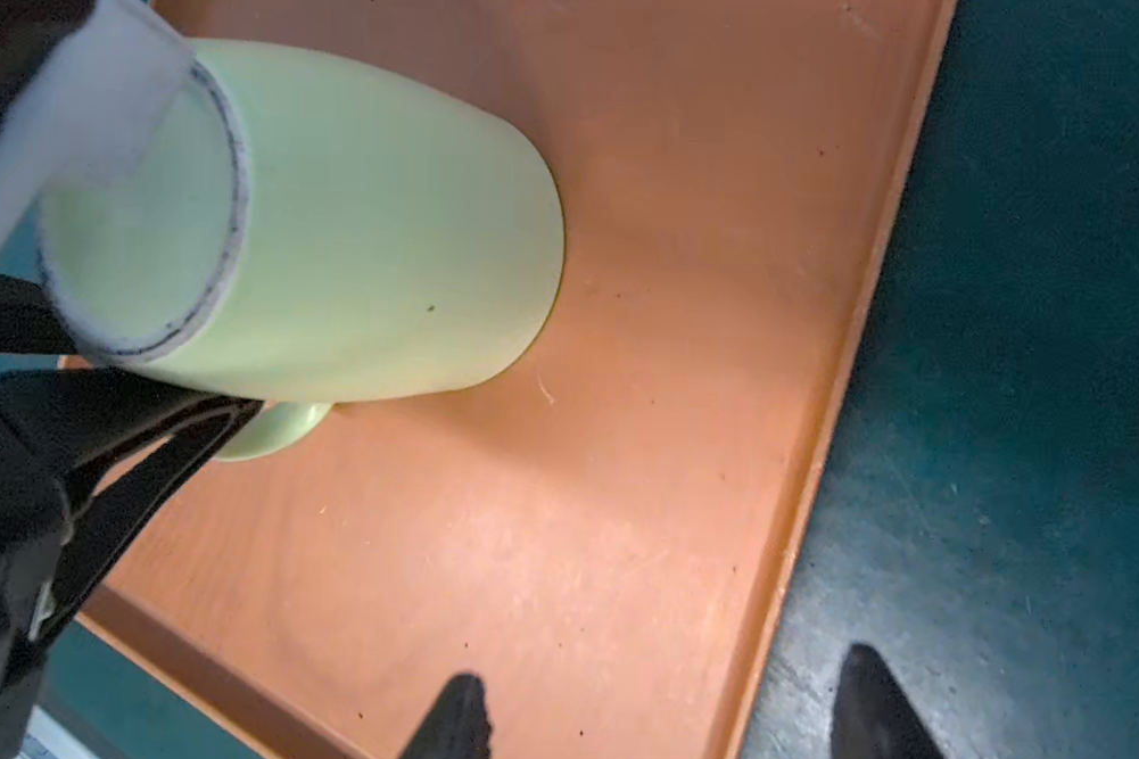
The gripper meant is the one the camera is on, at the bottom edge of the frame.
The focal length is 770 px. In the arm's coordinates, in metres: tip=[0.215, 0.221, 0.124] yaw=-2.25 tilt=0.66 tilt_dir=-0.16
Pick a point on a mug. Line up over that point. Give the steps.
Mug: at (374, 238)
Spot straight below the gripper: (776, 535)
Gap right in the image ≈ -0.073 m
Gap up in the image ≈ 0.065 m
Image right, in the arm's axes = (cos(yaw), sin(yaw)) = (cos(-2.25), sin(-2.25)) = (-0.628, -0.778)
Image up, in the arm's axes = (-sin(yaw), cos(yaw)) = (0.778, -0.628)
Move = gap right · image right + gap up · image up = -0.073 · (-0.628, -0.778) + 0.065 · (0.778, -0.628) = (0.096, 0.016) m
Target = tip + move = (0.215, 0.221) + (0.096, 0.016) = (0.311, 0.237) m
Distance to move = √(0.096² + 0.016²) = 0.097 m
Lined up before the move (within 0.02 m)? 0.097 ≥ 0.02, so no
